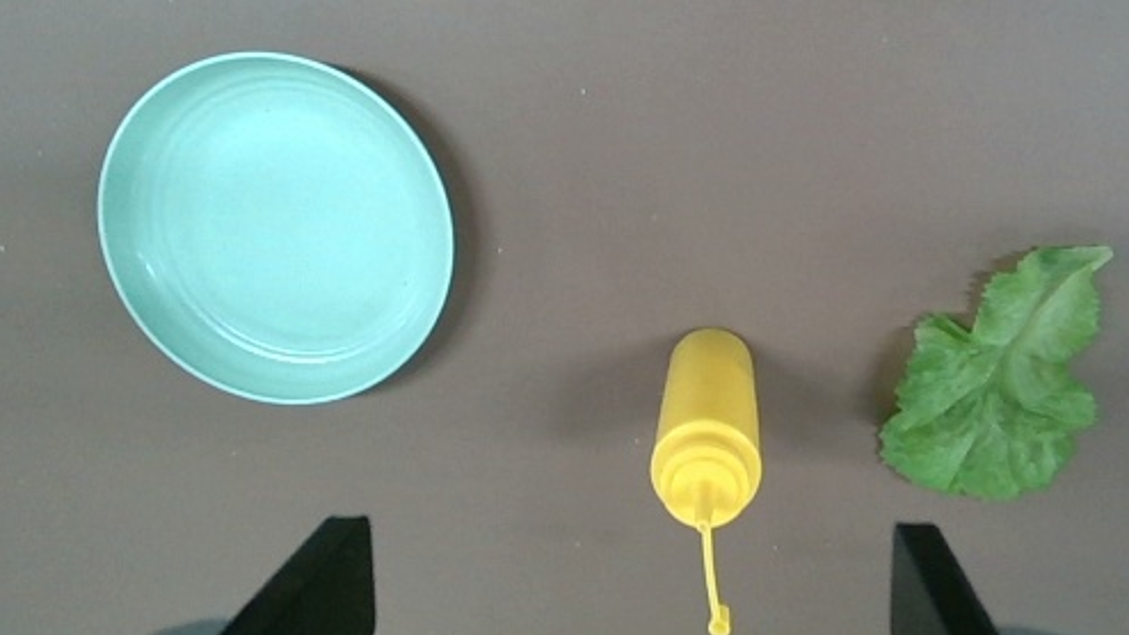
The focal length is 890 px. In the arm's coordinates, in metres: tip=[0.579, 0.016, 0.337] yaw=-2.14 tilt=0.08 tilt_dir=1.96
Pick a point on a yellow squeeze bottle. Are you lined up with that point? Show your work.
Yellow squeeze bottle: pixel (705, 455)
Going straight down, the gripper lands at: (698, 220)
Gap right in the picture ≈ 0.007 m
Gap up in the picture ≈ -0.056 m
Picture right, in the arm's axes = (cos(yaw), sin(yaw)) = (cos(-2.14), sin(-2.14)) = (-0.539, -0.842)
Picture up, in the arm's axes = (-sin(yaw), cos(yaw)) = (0.842, -0.539)
Move = gap right * picture right + gap up * picture up = 0.007 * (-0.539, -0.842) + (-0.056) * (0.842, -0.539) = (-0.051, 0.024) m
Target = tip + move = (0.579, 0.016) + (-0.051, 0.024) = (0.528, 0.040) m
Length of the move = sqrt((-0.051)^2 + 0.024^2) = 0.056 m
Lined up (within 0.02 m)? 0.056 >= 0.02, so no
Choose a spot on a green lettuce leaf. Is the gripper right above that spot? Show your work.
Green lettuce leaf: pixel (990, 400)
Going straight down, the gripper lands at: (698, 220)
Gap right in the picture ≈ 0.164 m
Gap up in the picture ≈ -0.104 m
Picture right, in the arm's axes = (cos(yaw), sin(yaw)) = (cos(-2.14), sin(-2.14)) = (-0.539, -0.842)
Picture up, in the arm's axes = (-sin(yaw), cos(yaw)) = (0.842, -0.539)
Move = gap right * picture right + gap up * picture up = 0.164 * (-0.539, -0.842) + (-0.104) * (0.842, -0.539) = (-0.176, -0.082) m
Target = tip + move = (0.579, 0.016) + (-0.176, -0.082) = (0.403, -0.066) m
Length of the move = sqrt((-0.176)^2 + (-0.082)^2) = 0.194 m
Lined up (within 0.02 m)? 0.194 >= 0.02, so no
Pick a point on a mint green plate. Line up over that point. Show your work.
Mint green plate: pixel (277, 227)
Going straight down, the gripper lands at: (698, 220)
Gap right in the picture ≈ -0.239 m
Gap up in the picture ≈ -0.002 m
Picture right, in the arm's axes = (cos(yaw), sin(yaw)) = (cos(-2.14), sin(-2.14)) = (-0.539, -0.842)
Picture up, in the arm's axes = (-sin(yaw), cos(yaw)) = (0.842, -0.539)
Move = gap right * picture right + gap up * picture up = -0.239 * (-0.539, -0.842) + (-0.002) * (0.842, -0.539) = (0.127, 0.202) m
Target = tip + move = (0.579, 0.016) + (0.127, 0.202) = (0.706, 0.218) m
Length of the move = sqrt(0.127^2 + 0.202^2) = 0.239 m
Lined up before the move (within 0.02 m)? 0.239 >= 0.02, so no
